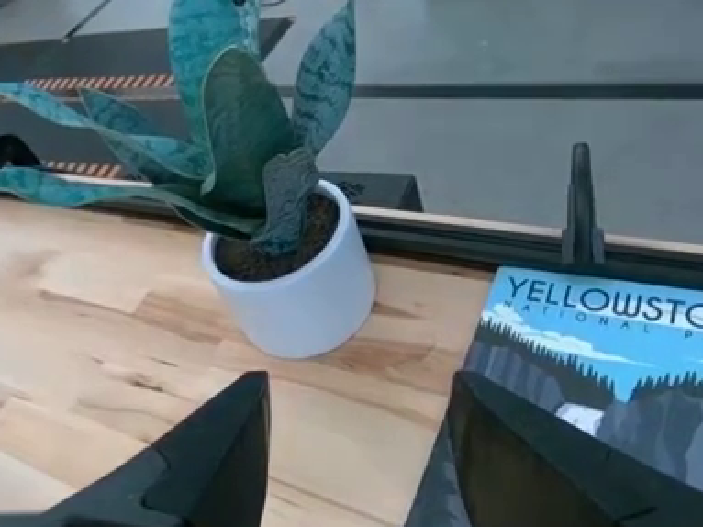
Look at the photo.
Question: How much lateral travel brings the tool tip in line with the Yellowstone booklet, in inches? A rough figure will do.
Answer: 7 inches right, roughly.

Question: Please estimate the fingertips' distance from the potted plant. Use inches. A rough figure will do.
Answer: That's about 10 inches.

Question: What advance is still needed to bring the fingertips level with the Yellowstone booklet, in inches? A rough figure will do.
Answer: Something like 8 inches.

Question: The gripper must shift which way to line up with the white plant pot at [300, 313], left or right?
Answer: Pretty sure it's left.

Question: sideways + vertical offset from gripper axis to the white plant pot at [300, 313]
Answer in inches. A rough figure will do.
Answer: The gripper should go 1 inch left and 3 inches down.

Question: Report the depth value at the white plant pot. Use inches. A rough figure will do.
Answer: Depth: 14 inches.

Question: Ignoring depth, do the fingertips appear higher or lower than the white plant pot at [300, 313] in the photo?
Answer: The fingertips are lower in the photo.

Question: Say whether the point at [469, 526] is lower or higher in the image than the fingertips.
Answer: In the image, the point at [469, 526] appears lower than the fingertips.

